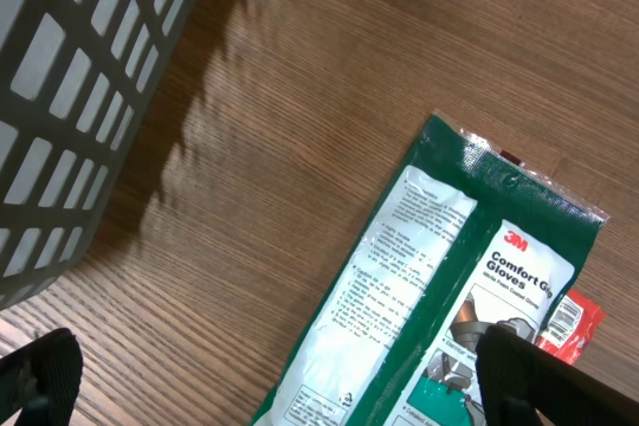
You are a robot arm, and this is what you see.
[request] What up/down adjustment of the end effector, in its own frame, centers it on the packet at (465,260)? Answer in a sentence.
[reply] For the arm to point straight at the packet at (465,260), its up/down shift in the gripper frame is 6.3 cm down.
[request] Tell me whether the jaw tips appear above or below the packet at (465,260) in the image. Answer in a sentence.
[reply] The jaw tips appear below the packet at (465,260) in the image.
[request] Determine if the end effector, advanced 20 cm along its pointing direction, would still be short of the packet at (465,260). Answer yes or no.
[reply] No.
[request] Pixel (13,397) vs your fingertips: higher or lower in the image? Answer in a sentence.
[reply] In the image, pixel (13,397) appears lower than the fingertips.
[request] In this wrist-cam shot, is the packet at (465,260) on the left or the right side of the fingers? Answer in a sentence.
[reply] Horizontally, the packet at (465,260) is offset from the gripper to the right.
